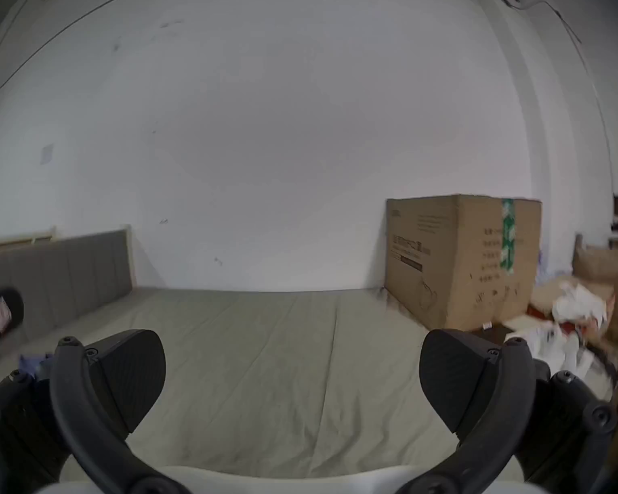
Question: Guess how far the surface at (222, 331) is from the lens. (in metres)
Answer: 0.772

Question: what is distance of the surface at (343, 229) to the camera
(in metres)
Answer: 1.215

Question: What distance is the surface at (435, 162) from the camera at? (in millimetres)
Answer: 1173

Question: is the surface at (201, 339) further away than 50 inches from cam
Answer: Nope

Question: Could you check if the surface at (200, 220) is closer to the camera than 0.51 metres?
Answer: Nope

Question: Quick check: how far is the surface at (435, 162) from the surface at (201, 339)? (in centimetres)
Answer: 146.6

